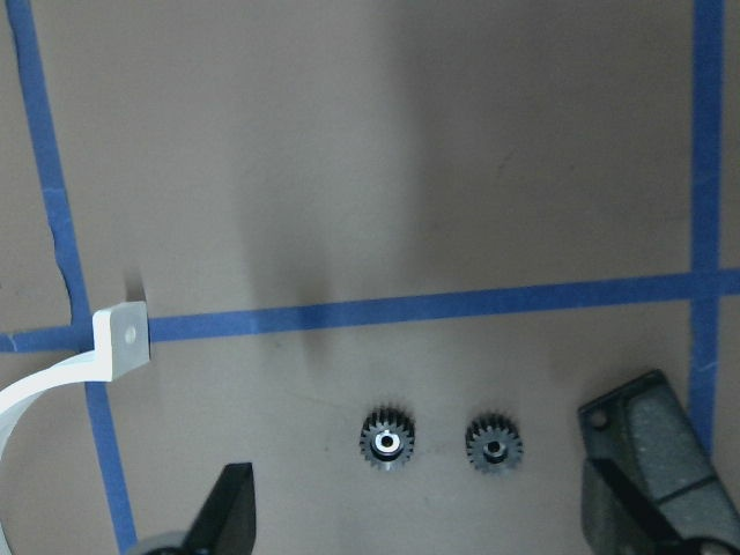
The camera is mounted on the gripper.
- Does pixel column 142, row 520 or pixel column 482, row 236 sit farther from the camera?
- Pixel column 142, row 520.
